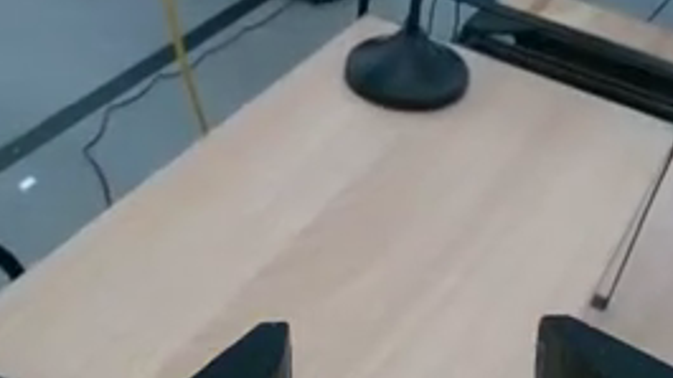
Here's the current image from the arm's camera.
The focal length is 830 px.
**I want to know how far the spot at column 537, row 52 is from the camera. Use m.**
around 0.753 meters

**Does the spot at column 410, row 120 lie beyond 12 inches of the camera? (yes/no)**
yes

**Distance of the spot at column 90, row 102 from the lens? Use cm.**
around 209.8 centimeters

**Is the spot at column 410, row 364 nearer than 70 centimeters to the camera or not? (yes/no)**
yes

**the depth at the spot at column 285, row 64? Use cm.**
around 233.4 centimeters

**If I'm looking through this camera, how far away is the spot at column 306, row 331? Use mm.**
around 316 millimeters

